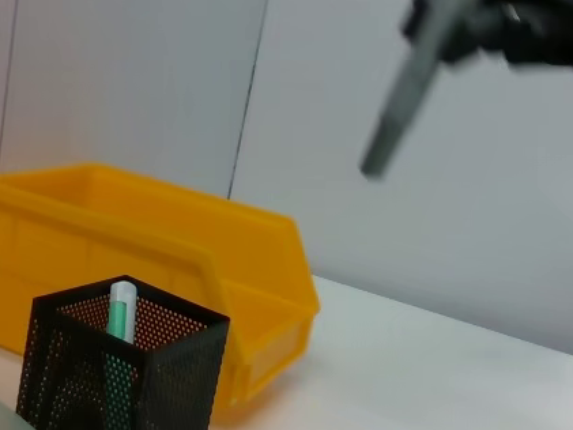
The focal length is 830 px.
Point [306, 113] or point [38, 136]: which one is farther away from the camera?
1. point [38, 136]
2. point [306, 113]
2
Point [381, 354] or point [267, 25]: which one is farther away from the camera?
1. point [381, 354]
2. point [267, 25]
2
I'd like the distance from the camera to point [526, 195].
1. 85.9 centimeters
2. 160.9 centimeters
1
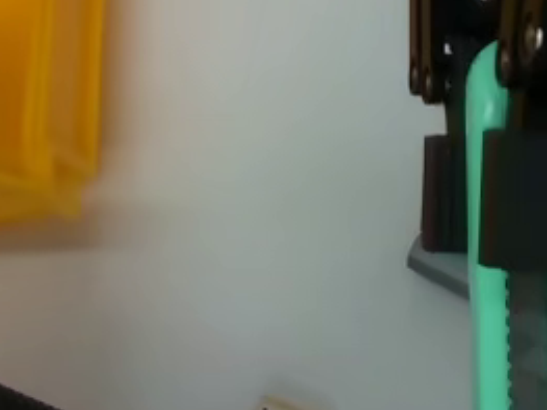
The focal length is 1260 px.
Point [17, 184] or point [394, 75]: which one is farther away from the camera?
1. point [17, 184]
2. point [394, 75]
2
I'd like the distance from the camera to point [69, 246].
1. 40.7 centimeters
2. 23.5 centimeters
1
